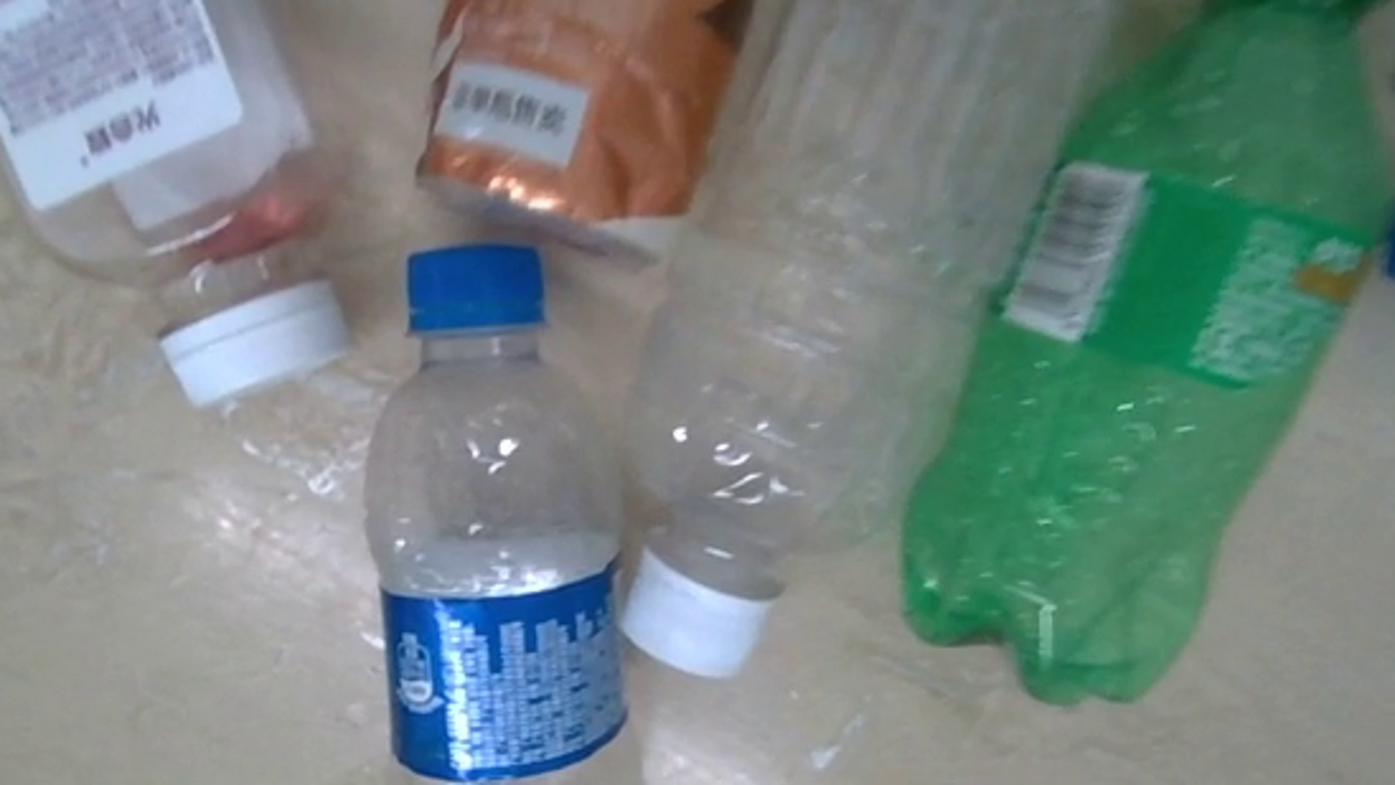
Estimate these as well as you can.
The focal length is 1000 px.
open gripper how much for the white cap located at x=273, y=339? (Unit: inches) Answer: It's about 0.7 inches across.
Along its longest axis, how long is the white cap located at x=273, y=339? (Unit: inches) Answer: Around 1.5 inches long.
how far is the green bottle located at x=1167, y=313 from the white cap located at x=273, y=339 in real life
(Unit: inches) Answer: Approximately 6.9 inches.
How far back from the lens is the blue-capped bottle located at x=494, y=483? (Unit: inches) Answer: About 8.2 inches.
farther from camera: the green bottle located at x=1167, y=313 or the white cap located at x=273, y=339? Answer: The white cap is further.
